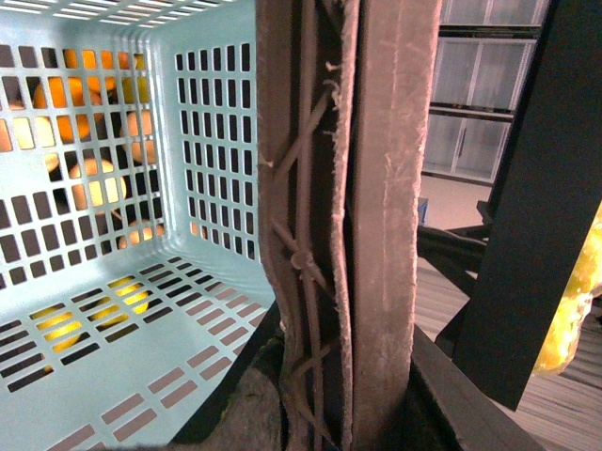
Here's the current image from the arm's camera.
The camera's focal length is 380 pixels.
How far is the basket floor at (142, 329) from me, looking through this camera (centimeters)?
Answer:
30.1 centimeters
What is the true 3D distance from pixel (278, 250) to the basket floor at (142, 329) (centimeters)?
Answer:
26.8 centimeters
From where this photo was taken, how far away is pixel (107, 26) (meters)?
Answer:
0.296 meters
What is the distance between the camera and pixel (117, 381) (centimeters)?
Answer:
25.8 centimeters
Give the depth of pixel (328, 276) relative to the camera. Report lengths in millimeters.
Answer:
73 millimeters
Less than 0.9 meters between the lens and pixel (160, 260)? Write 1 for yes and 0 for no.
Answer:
1
